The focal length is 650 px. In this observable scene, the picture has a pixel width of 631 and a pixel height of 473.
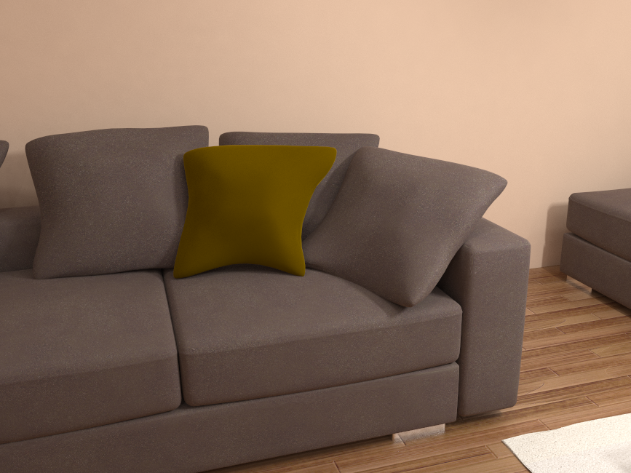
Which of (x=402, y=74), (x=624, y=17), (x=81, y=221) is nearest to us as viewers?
(x=81, y=221)

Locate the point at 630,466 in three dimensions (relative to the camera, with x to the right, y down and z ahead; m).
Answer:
(1.11, 0.81, 2.28)

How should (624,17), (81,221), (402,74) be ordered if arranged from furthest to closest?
(624,17) > (402,74) > (81,221)

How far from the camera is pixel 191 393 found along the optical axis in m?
2.12

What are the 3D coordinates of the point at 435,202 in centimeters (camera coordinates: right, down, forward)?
(44, -12, 237)

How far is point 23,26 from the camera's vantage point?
295cm

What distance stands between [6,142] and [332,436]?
186cm

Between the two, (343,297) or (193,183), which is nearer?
(343,297)

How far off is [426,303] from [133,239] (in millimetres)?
1204

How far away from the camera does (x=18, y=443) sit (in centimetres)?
200

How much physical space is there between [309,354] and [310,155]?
849 mm

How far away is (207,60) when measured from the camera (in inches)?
127

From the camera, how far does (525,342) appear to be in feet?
10.5

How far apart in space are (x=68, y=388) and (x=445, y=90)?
257 centimetres

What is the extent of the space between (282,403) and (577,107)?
2741 millimetres

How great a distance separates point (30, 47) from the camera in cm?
299

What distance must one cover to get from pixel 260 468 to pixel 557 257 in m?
2.67

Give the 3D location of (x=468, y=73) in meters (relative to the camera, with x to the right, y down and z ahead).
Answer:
(0.86, -0.91, 3.65)

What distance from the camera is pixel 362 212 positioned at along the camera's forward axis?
2513mm

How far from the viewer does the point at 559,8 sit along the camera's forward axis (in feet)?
12.1

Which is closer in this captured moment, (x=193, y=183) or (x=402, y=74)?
(x=193, y=183)

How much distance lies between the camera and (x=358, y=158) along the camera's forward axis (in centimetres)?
274

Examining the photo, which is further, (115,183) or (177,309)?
(115,183)
